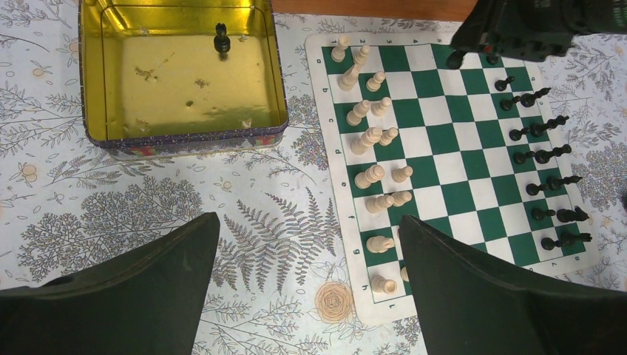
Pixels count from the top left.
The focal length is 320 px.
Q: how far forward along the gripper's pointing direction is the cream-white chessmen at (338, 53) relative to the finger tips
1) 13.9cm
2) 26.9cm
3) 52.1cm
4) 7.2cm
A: 2
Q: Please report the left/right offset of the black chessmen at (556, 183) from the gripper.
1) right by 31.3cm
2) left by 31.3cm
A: 1
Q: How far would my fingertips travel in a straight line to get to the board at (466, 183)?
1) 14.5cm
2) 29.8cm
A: 2
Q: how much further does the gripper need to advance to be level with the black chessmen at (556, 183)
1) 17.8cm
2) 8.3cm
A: 1
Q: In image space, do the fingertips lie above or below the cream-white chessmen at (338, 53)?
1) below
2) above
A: 1
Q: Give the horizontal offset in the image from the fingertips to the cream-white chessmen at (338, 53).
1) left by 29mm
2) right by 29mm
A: 2
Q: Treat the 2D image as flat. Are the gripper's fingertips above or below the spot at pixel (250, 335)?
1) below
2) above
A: 2
